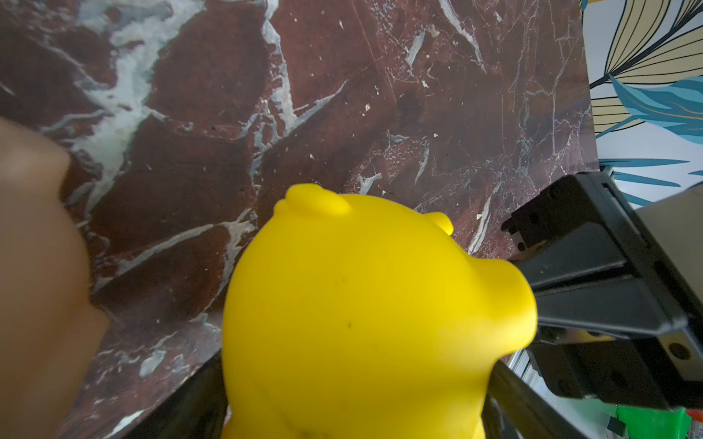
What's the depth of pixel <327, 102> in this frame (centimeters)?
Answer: 16.2 cm
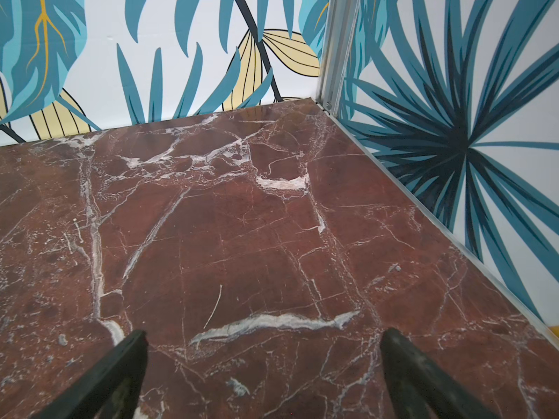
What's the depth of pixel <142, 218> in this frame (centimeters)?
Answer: 24.1 cm
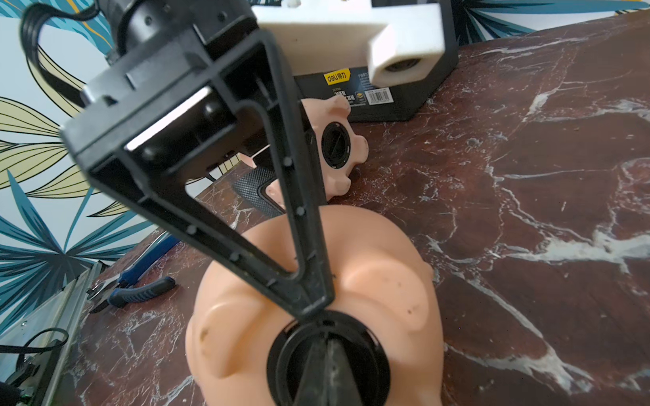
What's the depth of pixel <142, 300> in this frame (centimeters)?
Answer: 34.4 cm
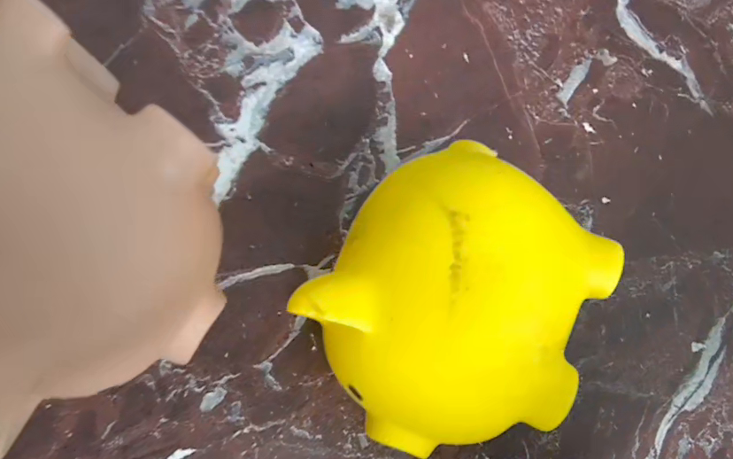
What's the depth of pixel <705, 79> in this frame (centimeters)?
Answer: 39.0 cm
